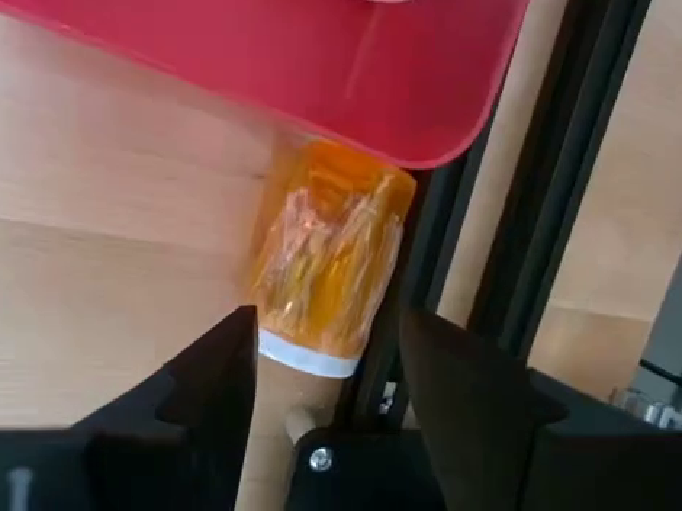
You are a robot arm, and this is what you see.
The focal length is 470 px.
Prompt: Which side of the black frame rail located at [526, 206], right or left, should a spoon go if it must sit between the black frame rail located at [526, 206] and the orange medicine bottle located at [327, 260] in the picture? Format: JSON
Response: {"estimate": "left"}

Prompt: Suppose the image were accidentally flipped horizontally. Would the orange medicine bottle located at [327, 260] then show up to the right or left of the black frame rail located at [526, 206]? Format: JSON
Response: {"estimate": "right"}

